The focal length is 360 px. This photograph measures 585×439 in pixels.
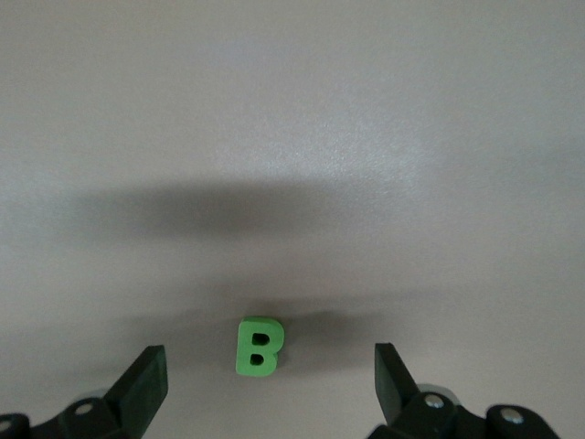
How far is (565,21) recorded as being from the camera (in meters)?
0.186

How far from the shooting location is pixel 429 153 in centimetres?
19.1

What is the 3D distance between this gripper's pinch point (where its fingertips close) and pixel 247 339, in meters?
0.032

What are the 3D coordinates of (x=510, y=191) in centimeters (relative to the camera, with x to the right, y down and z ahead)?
(11.9, -1.6, 19.4)

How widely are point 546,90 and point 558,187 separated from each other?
54 millimetres

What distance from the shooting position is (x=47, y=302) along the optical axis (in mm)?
194

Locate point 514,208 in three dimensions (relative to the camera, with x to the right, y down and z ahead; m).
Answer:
(0.122, -0.007, 0.195)

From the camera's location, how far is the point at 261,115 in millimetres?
188

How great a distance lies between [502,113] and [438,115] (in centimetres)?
3.5

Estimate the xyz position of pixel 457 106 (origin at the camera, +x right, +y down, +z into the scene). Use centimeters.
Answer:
(8.8, -6.2, 18.9)

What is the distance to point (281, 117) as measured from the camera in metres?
0.188

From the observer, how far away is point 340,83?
0.613 feet

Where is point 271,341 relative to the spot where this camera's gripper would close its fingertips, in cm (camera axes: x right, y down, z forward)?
(-0.1, 0.6, 2.8)

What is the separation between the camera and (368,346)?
0.658 feet

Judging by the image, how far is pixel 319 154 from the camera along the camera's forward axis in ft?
0.624

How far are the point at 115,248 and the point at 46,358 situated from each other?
0.247ft

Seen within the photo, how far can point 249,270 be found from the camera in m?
0.195

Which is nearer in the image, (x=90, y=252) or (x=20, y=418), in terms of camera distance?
(x=20, y=418)

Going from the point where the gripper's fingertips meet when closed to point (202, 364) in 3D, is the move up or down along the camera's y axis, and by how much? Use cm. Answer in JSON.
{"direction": "down", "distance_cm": 2.2}

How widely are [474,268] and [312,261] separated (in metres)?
0.092

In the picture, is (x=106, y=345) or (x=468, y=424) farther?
(x=106, y=345)

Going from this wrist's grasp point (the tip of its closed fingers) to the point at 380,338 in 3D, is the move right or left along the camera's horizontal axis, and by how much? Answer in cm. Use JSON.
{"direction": "right", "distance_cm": 6.0}

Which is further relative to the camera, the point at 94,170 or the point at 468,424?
the point at 94,170

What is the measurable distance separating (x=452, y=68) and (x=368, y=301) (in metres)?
0.134

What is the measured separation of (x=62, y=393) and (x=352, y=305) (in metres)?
0.172
